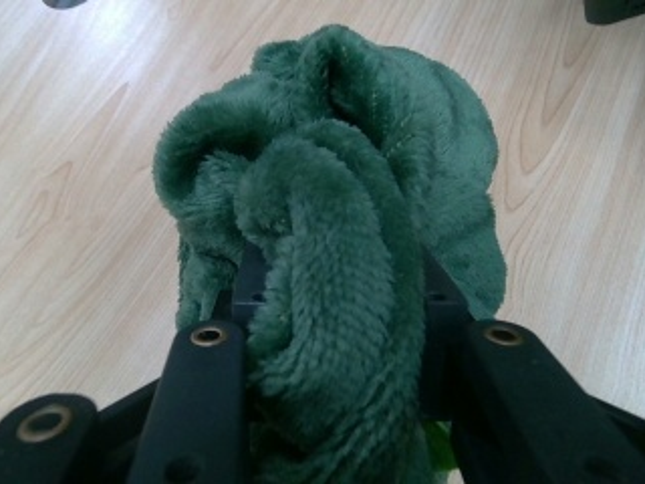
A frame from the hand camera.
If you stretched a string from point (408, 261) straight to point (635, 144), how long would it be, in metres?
Close to 0.283 m.
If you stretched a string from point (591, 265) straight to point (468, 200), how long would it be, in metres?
Close to 0.190 m.
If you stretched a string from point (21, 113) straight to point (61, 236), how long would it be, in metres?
Close to 0.108 m.
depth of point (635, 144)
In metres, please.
I'd say 0.283 m.
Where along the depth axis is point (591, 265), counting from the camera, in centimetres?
Depth: 25.8 cm.
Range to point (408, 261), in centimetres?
The camera is 7.2 cm from point (408, 261).
